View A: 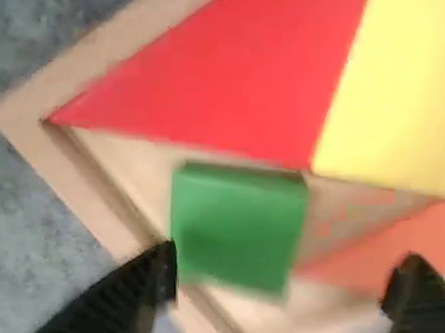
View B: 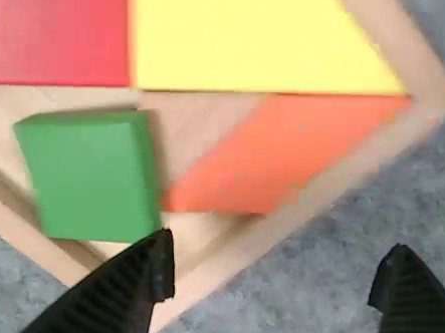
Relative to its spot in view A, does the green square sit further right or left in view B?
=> left
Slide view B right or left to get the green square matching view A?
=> right
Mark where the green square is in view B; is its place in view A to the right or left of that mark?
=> right
